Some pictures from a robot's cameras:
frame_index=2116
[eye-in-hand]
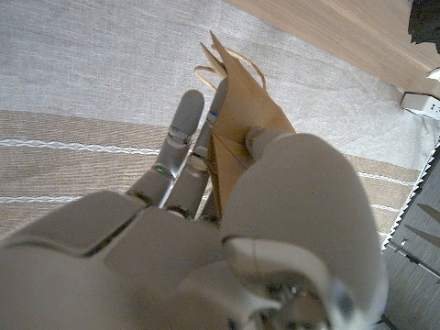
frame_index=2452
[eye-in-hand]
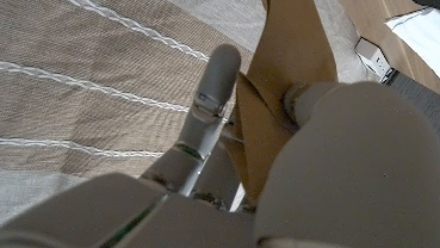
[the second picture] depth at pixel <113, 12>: 43.5 cm
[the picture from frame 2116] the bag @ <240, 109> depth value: 12.5 cm
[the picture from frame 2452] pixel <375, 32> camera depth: 66.4 cm
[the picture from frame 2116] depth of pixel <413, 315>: 151.6 cm
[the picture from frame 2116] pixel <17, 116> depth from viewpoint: 38.1 cm
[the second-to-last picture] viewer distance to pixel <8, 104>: 37.1 cm
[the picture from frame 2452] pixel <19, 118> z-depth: 45.2 cm
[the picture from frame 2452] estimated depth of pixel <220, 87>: 13.1 cm
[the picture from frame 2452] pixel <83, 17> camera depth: 42.6 cm
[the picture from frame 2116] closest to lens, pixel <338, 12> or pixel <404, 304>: pixel <338, 12>
